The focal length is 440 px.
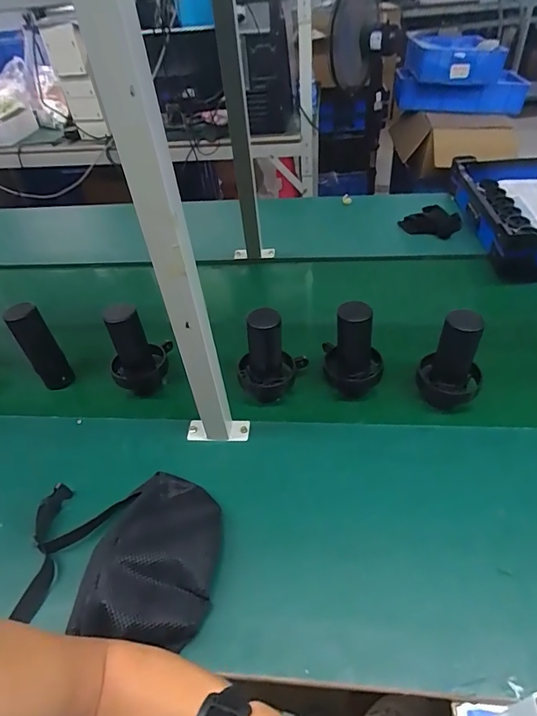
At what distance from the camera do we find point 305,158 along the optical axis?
1.85m

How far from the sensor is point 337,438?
0.70m

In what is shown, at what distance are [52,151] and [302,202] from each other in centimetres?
124.4

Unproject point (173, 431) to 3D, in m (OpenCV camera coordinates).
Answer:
(-0.159, 0.122, 0.736)

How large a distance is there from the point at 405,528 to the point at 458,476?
11.2 cm

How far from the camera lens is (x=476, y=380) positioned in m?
0.70

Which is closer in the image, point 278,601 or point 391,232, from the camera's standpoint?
point 278,601

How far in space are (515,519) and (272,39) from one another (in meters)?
1.79

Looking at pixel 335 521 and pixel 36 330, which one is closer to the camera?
pixel 335 521

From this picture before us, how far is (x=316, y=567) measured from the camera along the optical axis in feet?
1.91

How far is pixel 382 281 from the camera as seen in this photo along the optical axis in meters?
1.14

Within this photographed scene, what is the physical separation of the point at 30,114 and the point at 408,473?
7.284 feet

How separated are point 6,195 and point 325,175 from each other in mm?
1754

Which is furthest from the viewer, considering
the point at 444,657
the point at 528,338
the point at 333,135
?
the point at 333,135

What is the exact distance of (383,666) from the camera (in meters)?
0.49

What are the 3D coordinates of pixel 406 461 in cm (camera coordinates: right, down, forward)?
(20.9, 15.7, 67.1)

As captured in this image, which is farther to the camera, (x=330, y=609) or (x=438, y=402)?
(x=438, y=402)

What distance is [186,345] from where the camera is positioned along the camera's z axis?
22.67 inches

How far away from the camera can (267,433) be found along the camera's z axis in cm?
71.6

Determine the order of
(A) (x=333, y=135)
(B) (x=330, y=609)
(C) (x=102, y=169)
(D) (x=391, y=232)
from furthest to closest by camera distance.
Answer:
(A) (x=333, y=135), (C) (x=102, y=169), (D) (x=391, y=232), (B) (x=330, y=609)

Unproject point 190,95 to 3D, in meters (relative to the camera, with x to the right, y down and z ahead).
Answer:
(-0.318, -1.070, 1.802)

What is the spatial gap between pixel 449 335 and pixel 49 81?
2.21 meters

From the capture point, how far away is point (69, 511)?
668mm
